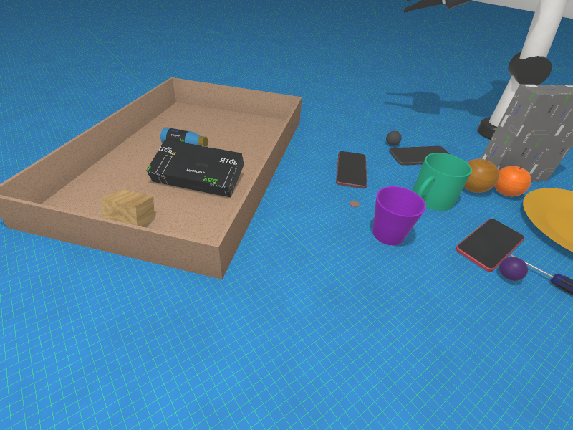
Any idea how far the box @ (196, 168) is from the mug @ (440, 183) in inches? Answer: roughly 19.3 inches
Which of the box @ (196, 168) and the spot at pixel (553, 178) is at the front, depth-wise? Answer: the box @ (196, 168)
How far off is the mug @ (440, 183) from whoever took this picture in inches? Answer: roughly 25.0 inches
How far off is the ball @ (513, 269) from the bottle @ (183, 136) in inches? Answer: roughly 28.2 inches
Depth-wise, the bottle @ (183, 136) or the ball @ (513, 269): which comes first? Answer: the ball
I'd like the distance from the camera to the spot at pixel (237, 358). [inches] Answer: roughly 16.4 inches
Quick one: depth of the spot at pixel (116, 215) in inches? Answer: roughly 21.6 inches
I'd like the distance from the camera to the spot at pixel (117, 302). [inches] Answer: roughly 18.4 inches
